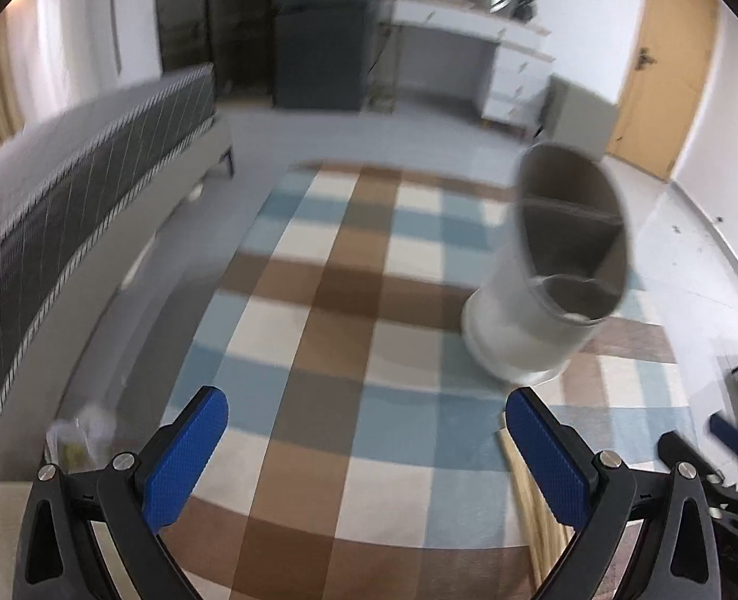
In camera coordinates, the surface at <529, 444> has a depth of 88mm.
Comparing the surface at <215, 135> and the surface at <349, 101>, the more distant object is the surface at <349, 101>.
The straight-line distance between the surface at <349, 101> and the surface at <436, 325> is 1684mm.
